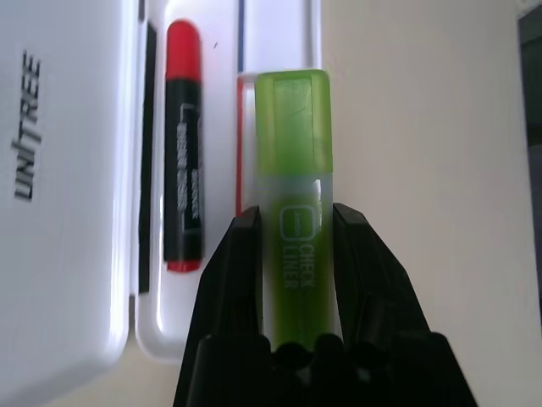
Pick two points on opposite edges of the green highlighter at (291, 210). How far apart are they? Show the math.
Real size ≈ 2.5 cm
Edges: (261, 211), (332, 209)
Apparent size = √((332 − 261)² + (211 − 209)²) = 71 px
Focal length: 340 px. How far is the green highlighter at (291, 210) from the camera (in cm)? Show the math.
Depth = focal length × real size ÷ apparent size = 340 × 2.5 ÷ 71 = 12.0 cm
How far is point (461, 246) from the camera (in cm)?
15.0
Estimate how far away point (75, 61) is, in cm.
13.9
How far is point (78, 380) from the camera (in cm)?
13.8
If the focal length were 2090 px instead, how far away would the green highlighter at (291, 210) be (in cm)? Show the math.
Depth = focal length × real size ÷ apparent size = 2090 × 2.5 ÷ 71 = 73.6 cm
